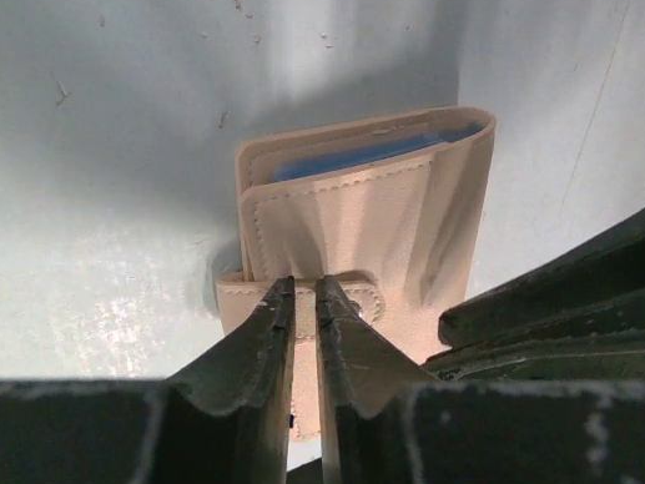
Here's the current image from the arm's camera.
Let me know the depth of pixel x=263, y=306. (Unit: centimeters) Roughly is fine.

12 centimeters

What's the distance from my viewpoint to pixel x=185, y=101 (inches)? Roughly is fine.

5 inches

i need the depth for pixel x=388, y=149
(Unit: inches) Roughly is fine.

6 inches

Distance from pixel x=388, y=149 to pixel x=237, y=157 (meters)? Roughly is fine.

0.04 meters

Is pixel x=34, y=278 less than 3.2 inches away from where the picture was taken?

no

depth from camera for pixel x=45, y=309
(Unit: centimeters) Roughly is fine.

13 centimeters

